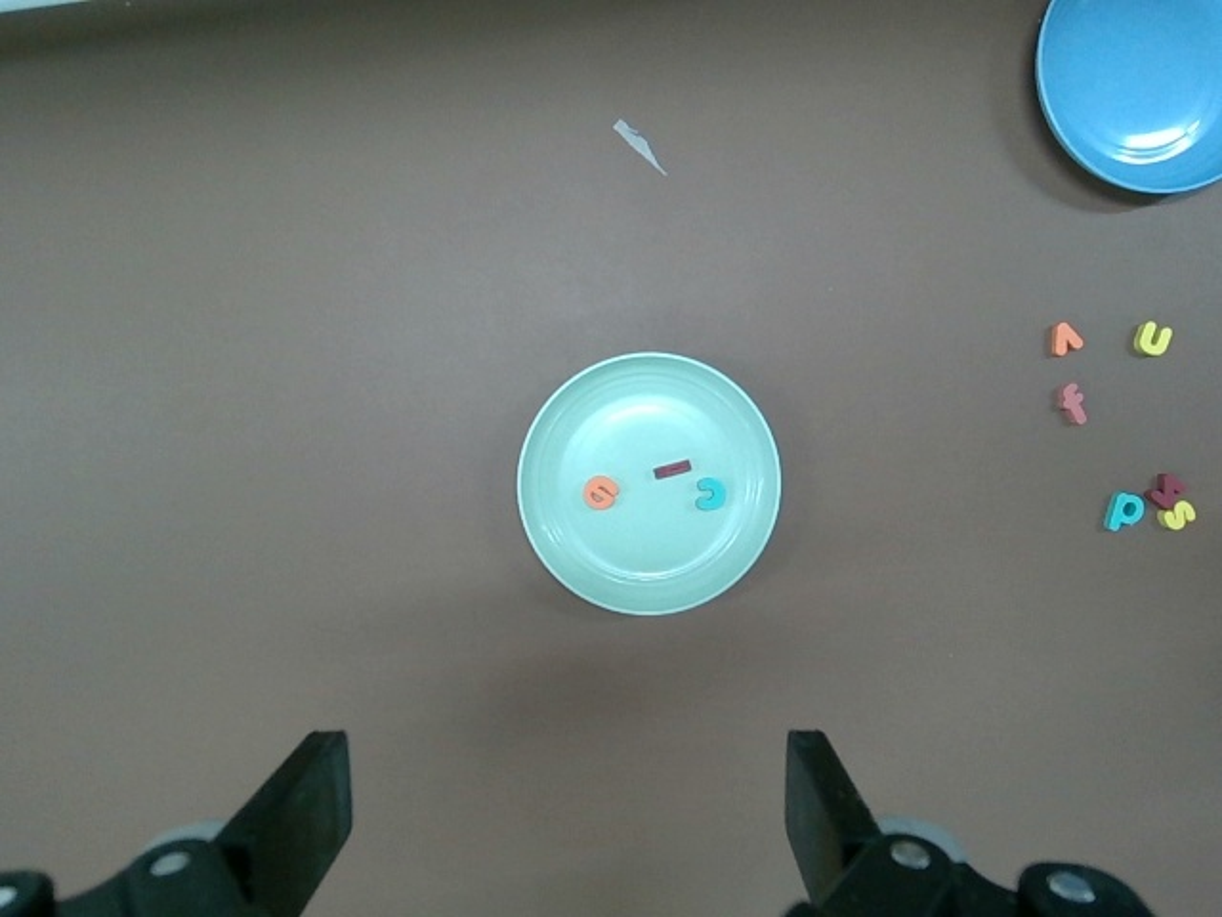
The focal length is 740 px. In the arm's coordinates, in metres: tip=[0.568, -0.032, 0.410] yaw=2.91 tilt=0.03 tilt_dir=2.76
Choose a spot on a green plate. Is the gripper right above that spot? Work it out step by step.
Green plate: at (659, 545)
Going straight down, the gripper lands at: (590, 499)
Error right in the picture ≈ 0.052 m
Error up in the picture ≈ -0.038 m
Picture right, in the arm's axes = (cos(yaw), sin(yaw)) = (cos(2.91), sin(2.91)) = (-0.973, 0.230)
Picture up, in the arm's axes = (-sin(yaw), cos(yaw)) = (-0.230, -0.973)
Move = error right · picture right + error up · picture up = 0.052 · (-0.973, 0.230) + (-0.038) · (-0.230, -0.973) = (-0.042, 0.049) m
Target = tip + move = (0.568, -0.032) + (-0.042, 0.049) = (0.526, 0.017) m
Distance to move = √((-0.042)² + 0.049²) = 0.065 m
Lined up (within 0.02 m)? 0.065 ≥ 0.02, so no
